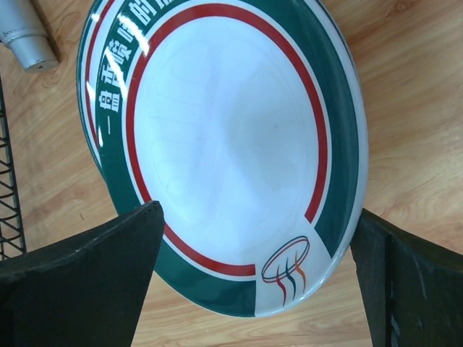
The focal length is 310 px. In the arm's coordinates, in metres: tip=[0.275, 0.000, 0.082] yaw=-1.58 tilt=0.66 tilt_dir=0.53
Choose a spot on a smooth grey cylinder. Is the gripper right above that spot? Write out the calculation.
Smooth grey cylinder: at (11, 14)
Going straight down, the gripper lands at: (269, 193)
Gap right in the image: about -0.213 m
Gap up in the image: about 0.104 m
Image right, in the arm's axes = (cos(yaw), sin(yaw)) = (cos(-1.58), sin(-1.58)) = (-0.009, -1.000)
Image up, in the arm's axes = (-sin(yaw), cos(yaw)) = (1.000, -0.009)
Move = gap right * image right + gap up * image up = -0.213 * (-0.009, -1.000) + 0.104 * (1.000, -0.009) = (0.106, 0.212) m
New position = tip + move = (0.275, 0.000) + (0.106, 0.212) = (0.381, 0.212) m
Distance to move = sqrt(0.106^2 + 0.212^2) = 0.237 m
Lined up (within 0.02 m)? 0.237 >= 0.02, so no
